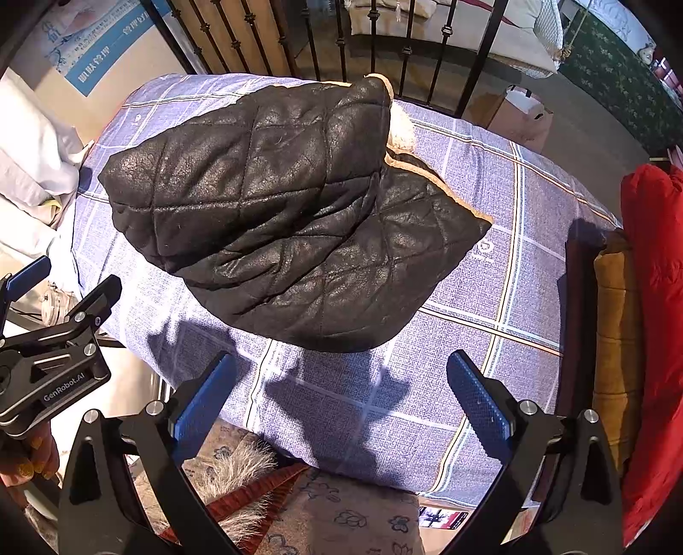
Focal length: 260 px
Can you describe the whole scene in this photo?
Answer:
A black quilted item with tan edging lies on a blue checked surface, with black gripper jaws with blue pads reaching in from the bottom and left. Red and brown fabric items are on the right, white fabric is on the left, and black metal railings stand at the back. A paper-like bag sits on the floor beyond the railings.
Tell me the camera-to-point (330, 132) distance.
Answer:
18.2 centimeters
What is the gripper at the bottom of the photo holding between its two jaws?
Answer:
Nothing
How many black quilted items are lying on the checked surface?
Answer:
There is one black quilted item on the checked surface.
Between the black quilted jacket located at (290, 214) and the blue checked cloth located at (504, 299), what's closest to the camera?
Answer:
The black quilted jacket
